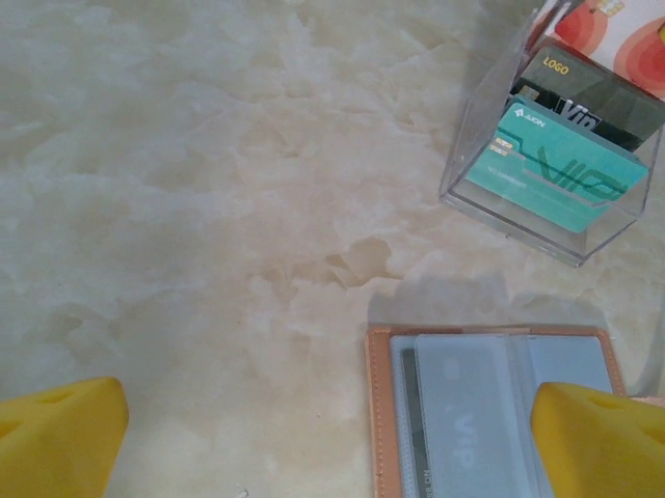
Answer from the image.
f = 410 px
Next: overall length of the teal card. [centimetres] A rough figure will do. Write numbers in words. Nine centimetres
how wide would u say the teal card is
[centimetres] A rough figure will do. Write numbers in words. Six centimetres
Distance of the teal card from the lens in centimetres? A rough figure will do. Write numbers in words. Twenty-four centimetres
